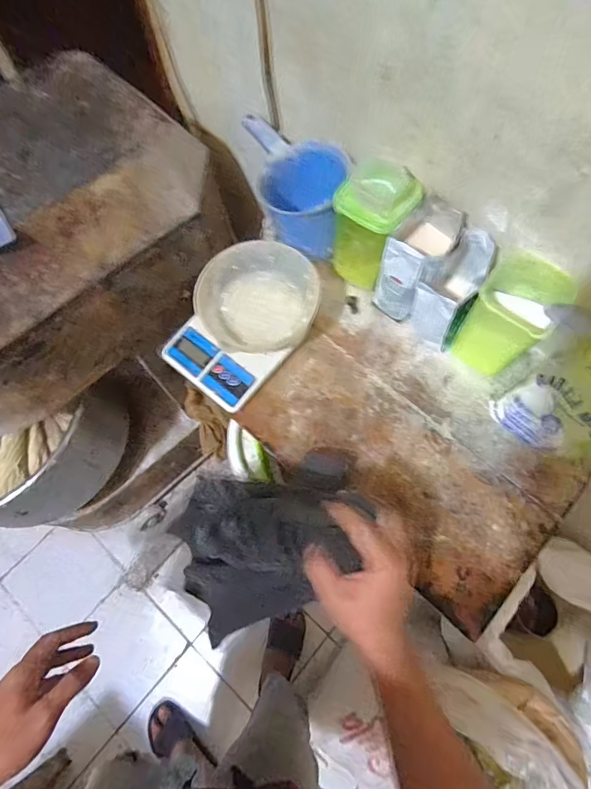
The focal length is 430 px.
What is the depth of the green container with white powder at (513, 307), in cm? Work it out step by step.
Edges: (548, 262), (475, 372)
True span: about 17.9 cm
Span in the image = sqrt((548 - 475)^2 + (372 - 262)^2) = 132 px
Depth = focal length * true span / span in the image = 430 * 17.9 / 132 = 58.3 cm
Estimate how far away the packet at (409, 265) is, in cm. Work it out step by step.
Edges: (449, 204), (378, 310)
True span: about 18.3 cm
Span in the image = sqrt((449 - 378)^2 + (310 - 204)^2) = 128 px
Depth = focal length * true span / span in the image = 430 * 18.3 / 128 = 61.5 cm
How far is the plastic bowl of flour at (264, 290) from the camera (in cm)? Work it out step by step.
Edges: (192, 295), (320, 295)
True span: about 19.2 cm
Span in the image = 320 - 192 = 128 px
Depth = focal length * true span / span in the image = 430 * 19.2 / 128 = 64.5 cm
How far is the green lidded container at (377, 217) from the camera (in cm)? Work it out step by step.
Edges: (402, 166), (340, 277)
True span: about 18.4 cm
Span in the image = sqrt((402 - 340)^2 + (277 - 166)^2) = 127 px
Depth = focal length * true span / span in the image = 430 * 18.4 / 127 = 62.3 cm
